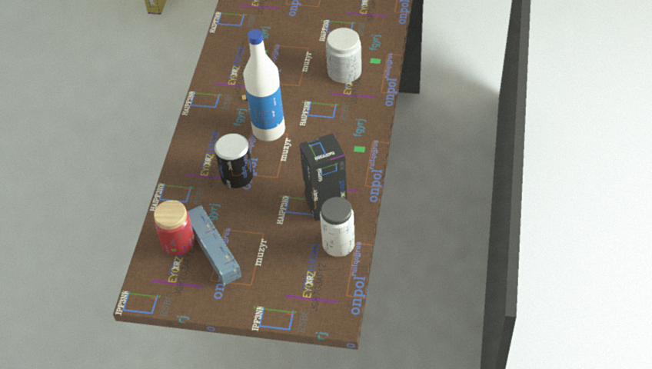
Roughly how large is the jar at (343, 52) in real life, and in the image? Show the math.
Actual size: about 13.0 cm
Endpoints: (343, 28), (343, 82)
Apparent size = 82 - 28 = 54 px
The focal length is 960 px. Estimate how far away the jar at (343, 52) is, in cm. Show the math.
Distance from the camera = focal length * actual size / apparent size = 960 * 13.0 / 54 = 231.1 cm
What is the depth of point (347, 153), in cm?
220.5
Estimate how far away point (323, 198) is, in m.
2.039
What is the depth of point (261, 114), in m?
2.169
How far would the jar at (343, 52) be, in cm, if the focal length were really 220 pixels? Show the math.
Distance from the camera = focal length * actual size / apparent size = 220 * 13.0 / 54 = 53.0 cm
